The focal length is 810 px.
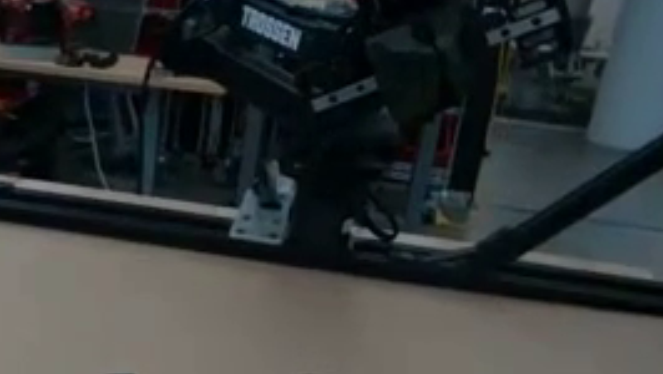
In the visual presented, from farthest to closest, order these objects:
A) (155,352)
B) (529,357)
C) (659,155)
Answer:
(659,155) → (529,357) → (155,352)

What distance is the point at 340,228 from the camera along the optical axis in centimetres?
75.4

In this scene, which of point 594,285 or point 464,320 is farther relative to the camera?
point 594,285

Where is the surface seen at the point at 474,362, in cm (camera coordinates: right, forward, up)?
(10.0, 60.2, -12.7)

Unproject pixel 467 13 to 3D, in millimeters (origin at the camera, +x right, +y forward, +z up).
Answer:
(87, 595, 116)

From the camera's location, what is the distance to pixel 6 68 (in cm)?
242.4

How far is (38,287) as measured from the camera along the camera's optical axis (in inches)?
23.69

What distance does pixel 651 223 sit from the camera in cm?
350.8

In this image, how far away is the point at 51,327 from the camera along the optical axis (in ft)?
1.754

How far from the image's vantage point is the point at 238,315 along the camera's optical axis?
61.3 centimetres

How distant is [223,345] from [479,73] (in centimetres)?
25.6

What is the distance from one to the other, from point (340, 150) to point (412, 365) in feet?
0.745

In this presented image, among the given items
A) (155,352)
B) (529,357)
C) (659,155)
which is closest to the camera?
(155,352)

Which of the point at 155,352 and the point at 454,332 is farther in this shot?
the point at 454,332

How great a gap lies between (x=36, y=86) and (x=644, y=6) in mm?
3112

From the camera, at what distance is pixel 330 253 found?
2.470 ft

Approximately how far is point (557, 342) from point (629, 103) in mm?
4151

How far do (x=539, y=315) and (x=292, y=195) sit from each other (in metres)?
0.241

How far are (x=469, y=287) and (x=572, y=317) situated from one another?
3.42 inches

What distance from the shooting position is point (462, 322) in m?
0.680

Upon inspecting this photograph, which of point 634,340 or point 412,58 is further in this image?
point 634,340

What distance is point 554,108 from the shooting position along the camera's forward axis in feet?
15.648

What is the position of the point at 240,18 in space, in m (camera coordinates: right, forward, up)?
(-0.092, 0.811, 0.163)
